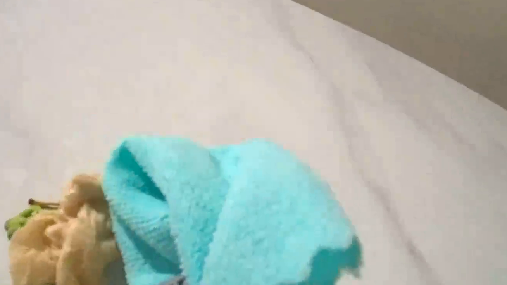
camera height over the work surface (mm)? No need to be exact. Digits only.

151

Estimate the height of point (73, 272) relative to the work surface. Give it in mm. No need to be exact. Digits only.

23

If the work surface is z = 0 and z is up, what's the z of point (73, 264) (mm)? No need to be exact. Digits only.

25

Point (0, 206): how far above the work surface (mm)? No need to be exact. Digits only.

0

